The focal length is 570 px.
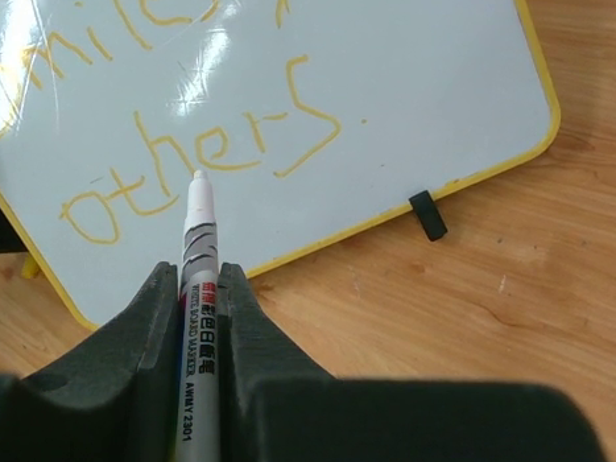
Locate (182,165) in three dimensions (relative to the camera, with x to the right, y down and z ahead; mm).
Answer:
(-79, -41, 350)

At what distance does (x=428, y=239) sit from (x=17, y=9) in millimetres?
295

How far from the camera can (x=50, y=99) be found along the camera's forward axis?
329mm

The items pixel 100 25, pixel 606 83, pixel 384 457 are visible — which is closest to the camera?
pixel 384 457

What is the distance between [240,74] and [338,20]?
0.064 metres

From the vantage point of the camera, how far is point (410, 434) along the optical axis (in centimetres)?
3.5

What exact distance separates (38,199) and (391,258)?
0.238 meters

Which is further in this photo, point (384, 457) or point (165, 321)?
point (165, 321)

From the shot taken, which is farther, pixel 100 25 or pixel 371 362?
pixel 371 362

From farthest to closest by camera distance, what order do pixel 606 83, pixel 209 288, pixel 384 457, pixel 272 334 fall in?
pixel 606 83 → pixel 209 288 → pixel 272 334 → pixel 384 457

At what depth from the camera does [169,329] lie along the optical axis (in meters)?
0.097

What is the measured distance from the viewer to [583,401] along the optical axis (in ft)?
1.076

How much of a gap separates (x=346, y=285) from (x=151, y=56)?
19.7 centimetres

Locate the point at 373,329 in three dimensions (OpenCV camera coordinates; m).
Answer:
(0.040, 0.062, 0.376)

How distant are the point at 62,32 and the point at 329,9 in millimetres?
157

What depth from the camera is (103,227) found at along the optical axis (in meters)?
0.364

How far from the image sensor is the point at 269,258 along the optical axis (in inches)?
15.00

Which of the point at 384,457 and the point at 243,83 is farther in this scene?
the point at 243,83

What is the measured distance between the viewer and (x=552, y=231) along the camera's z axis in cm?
37.0

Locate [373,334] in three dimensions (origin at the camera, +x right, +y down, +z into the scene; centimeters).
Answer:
(4.0, 6.6, 37.5)

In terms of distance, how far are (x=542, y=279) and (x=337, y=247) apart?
12.9 centimetres

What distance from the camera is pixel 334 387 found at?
36 millimetres

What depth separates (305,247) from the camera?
380mm
